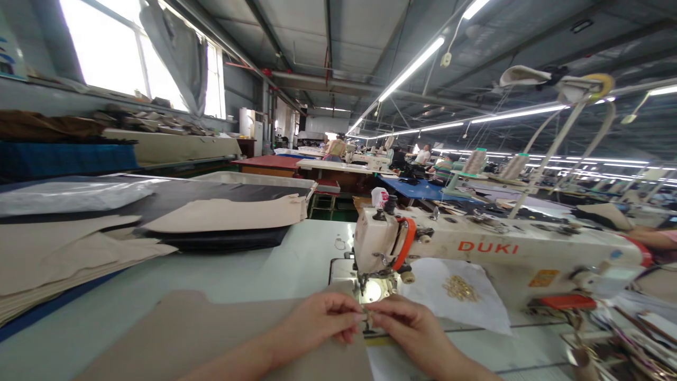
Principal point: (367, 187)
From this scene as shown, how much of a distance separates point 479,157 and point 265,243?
0.715 meters

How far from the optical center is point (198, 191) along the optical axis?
64.3 centimetres

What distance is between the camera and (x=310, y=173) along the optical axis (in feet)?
7.510

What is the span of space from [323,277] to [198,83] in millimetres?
5658

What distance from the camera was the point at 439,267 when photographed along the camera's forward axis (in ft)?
1.436

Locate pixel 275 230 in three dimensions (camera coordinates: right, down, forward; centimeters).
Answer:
(-22.7, 14.0, 42.0)

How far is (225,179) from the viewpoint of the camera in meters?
1.540

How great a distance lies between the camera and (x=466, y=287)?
1.241ft

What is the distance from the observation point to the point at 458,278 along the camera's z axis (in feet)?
1.327

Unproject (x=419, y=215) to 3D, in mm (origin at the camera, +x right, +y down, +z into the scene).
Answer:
(86, 63, 285)

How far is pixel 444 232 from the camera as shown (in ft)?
0.839

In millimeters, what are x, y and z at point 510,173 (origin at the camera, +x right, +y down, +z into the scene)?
(504, -67, 603)

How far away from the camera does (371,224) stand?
0.791ft

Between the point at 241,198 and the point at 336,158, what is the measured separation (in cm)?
292.9

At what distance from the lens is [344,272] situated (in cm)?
37.2
